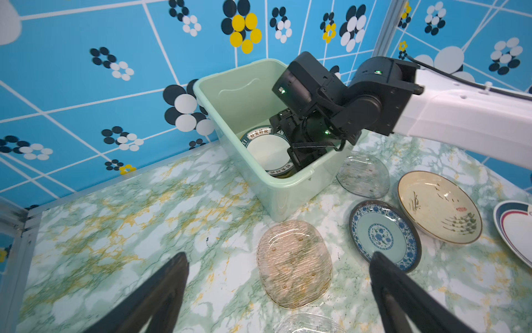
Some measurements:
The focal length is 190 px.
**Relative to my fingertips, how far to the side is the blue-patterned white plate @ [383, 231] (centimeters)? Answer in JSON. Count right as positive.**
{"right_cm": 24.6}

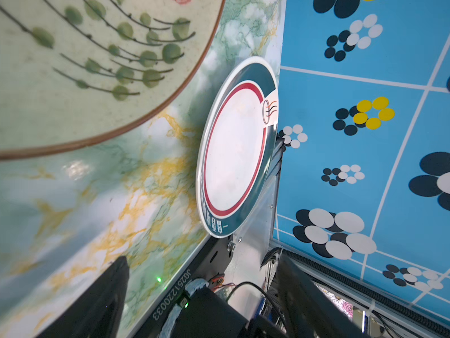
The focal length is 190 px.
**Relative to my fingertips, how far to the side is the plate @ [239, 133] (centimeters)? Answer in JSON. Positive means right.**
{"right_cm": 4.7}

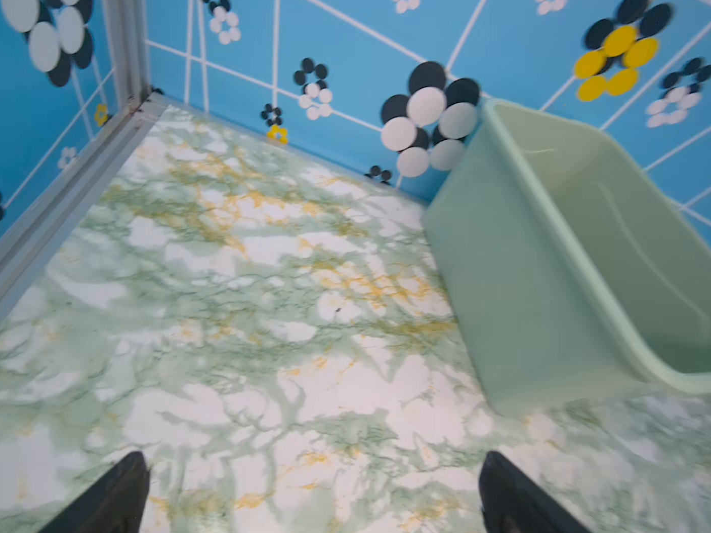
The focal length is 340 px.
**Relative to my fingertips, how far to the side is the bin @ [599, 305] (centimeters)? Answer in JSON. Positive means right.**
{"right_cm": 23.7}

